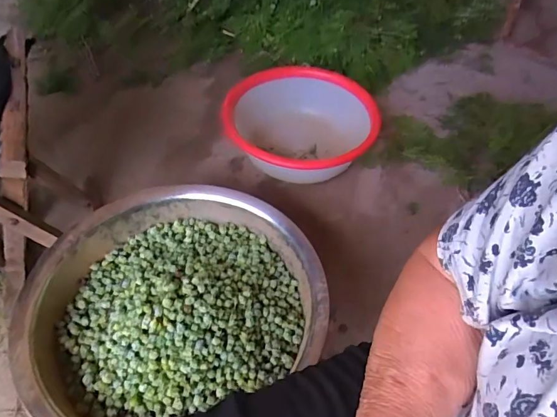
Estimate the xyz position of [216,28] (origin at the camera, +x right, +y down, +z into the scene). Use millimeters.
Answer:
(-191, -567, 1332)

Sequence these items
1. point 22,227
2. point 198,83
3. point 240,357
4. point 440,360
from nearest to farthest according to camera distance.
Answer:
1. point 440,360
2. point 240,357
3. point 22,227
4. point 198,83

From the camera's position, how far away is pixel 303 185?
974mm

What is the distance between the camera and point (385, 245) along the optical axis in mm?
902

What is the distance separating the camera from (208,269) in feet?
2.273

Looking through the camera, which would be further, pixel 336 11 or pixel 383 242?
pixel 336 11

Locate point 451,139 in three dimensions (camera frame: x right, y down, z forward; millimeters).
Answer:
(455, -181, 1060)

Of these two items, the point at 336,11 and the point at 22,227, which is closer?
the point at 22,227

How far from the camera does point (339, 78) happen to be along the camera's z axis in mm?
1047

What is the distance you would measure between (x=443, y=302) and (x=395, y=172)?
768 mm

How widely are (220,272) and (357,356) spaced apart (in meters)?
0.409

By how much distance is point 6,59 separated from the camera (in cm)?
64.8

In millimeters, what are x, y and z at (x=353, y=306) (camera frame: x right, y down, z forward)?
(150, 197, 805)

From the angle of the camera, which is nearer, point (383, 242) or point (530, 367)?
point (530, 367)

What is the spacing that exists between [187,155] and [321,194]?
0.340 m

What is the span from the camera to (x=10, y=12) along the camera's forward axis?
1203 millimetres

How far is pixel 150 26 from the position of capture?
1.317 meters

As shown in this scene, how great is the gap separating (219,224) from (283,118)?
1.313 feet

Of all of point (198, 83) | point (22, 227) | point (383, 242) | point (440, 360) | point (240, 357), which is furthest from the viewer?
point (198, 83)

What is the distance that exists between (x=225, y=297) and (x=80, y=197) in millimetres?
408

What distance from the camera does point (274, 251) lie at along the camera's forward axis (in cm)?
76.9

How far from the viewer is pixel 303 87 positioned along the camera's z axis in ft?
3.487

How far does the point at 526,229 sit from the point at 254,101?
0.882m
